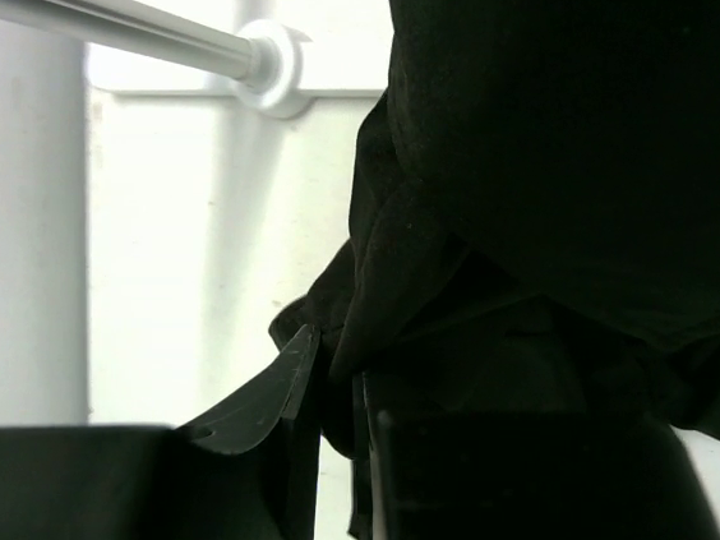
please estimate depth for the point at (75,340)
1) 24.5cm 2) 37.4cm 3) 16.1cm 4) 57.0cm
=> 4
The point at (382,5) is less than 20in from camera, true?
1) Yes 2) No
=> 1
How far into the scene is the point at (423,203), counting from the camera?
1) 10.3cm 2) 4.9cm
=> 1
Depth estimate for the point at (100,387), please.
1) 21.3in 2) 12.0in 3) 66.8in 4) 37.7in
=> 1
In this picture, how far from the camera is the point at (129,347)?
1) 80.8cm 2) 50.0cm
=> 2
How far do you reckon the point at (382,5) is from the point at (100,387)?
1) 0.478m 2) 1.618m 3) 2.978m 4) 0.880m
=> 1
